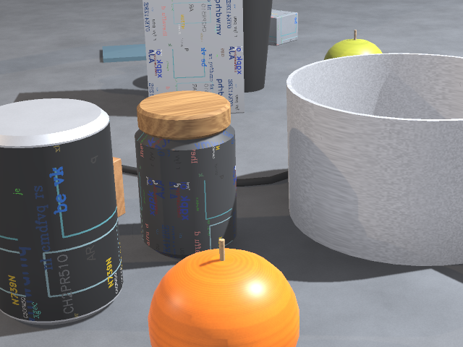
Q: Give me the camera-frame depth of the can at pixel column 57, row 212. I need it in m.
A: 0.391
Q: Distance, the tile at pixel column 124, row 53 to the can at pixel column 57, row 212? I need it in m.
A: 0.647
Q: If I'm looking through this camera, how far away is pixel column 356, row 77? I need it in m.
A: 0.589
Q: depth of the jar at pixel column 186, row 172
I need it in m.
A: 0.457
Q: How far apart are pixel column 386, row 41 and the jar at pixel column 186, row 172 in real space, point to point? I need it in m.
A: 0.683
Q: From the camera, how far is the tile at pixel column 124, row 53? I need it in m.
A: 1.010
